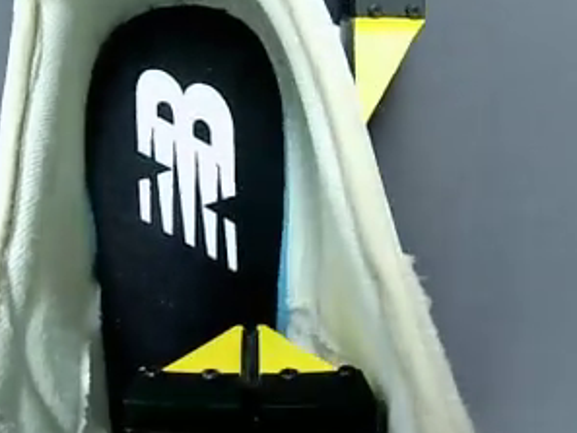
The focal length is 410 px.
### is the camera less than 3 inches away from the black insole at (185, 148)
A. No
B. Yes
A

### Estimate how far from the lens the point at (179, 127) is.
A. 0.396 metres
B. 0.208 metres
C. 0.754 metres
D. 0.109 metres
D

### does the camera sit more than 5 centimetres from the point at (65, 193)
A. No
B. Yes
B

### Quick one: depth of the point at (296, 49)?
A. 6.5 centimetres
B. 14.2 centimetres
A

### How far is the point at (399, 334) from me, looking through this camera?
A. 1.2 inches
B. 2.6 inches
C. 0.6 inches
B

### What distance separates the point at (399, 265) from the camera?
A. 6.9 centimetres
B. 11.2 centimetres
A

